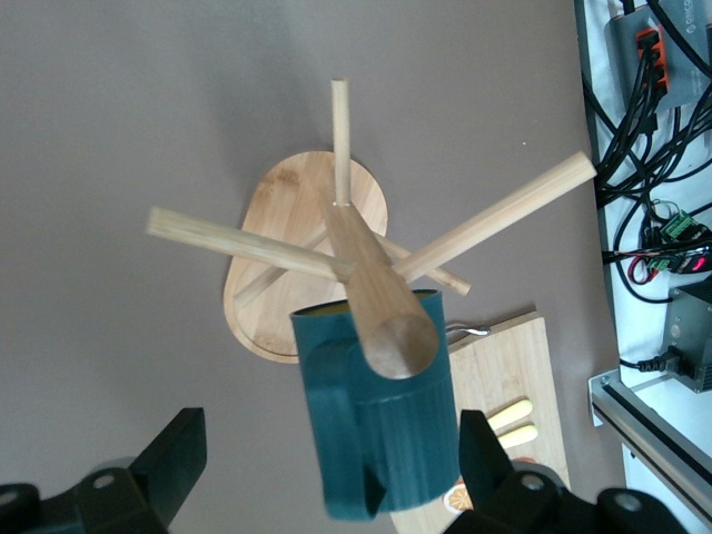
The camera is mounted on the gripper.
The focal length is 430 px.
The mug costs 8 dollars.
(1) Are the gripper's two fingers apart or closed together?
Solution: They are apart.
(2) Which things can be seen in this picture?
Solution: There is a blue mug, a wooden peg stand, wooden boards, black cables, electronic parts, a metal rail and black gripper fingers.
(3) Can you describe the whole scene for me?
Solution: A robot's gripper looks down on a grey surface where a blue mug hangs on a wooden stand with several pegs. Wooden boards lie nearby, one rounded and one with straight edges. On the right, black cables and electronic parts sit on a white surface beside a metal rail.
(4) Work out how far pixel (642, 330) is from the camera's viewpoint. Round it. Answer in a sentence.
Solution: Pixel (642, 330) is at a depth of 53 cm.
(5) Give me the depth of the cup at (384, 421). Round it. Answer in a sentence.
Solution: The distance between the lens and the cup at (384, 421) is 16 cm.
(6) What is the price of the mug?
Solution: The mug costs 8 dollars.
